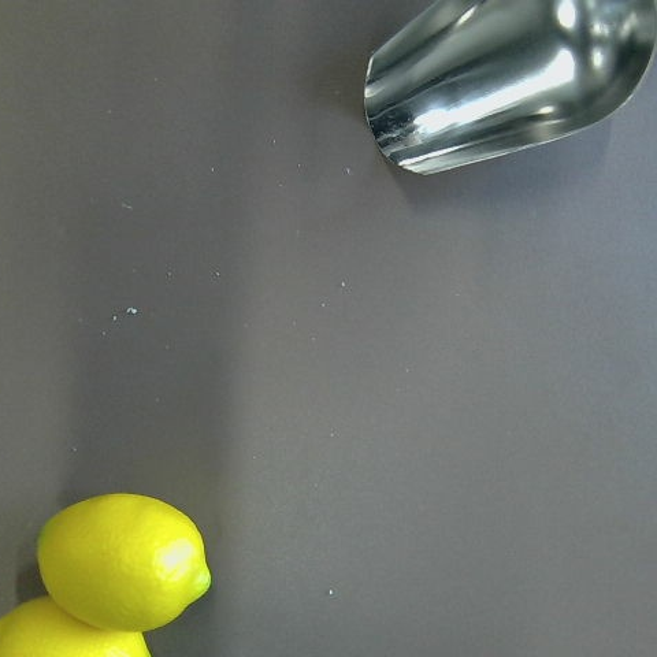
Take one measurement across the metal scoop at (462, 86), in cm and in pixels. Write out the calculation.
Actual size ≈ 13.8 cm
Edge pixels: (366, 86), (635, 86)
Size in the image = 635 - 366 = 269 px
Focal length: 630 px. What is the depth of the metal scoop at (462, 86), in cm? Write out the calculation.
Depth = focal length × actual size / size in the image = 630 × 13.8 / 269 = 32.3 cm
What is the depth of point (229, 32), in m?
0.343
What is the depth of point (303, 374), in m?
0.360
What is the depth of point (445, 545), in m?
0.371
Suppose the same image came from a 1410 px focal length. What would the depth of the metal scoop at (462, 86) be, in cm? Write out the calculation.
Depth = focal length × actual size / size in the image = 1410 × 13.8 / 269 = 72.3 cm
